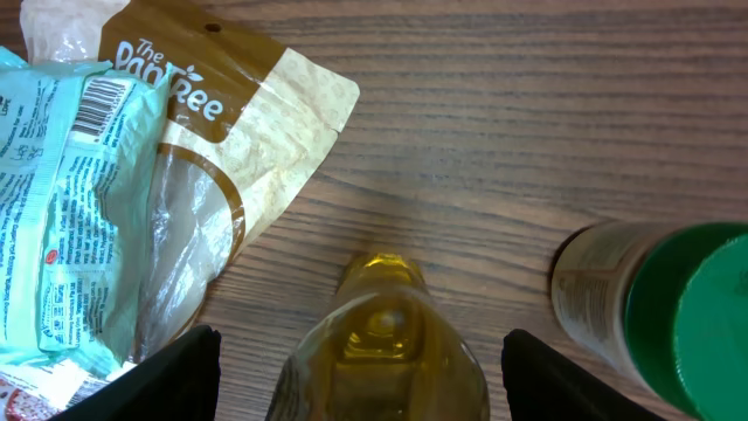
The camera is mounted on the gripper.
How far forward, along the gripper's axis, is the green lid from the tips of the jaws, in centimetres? 1.5 cm
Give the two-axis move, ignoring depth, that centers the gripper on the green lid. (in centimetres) 9.1 cm right, 0.1 cm up
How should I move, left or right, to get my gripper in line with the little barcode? Left
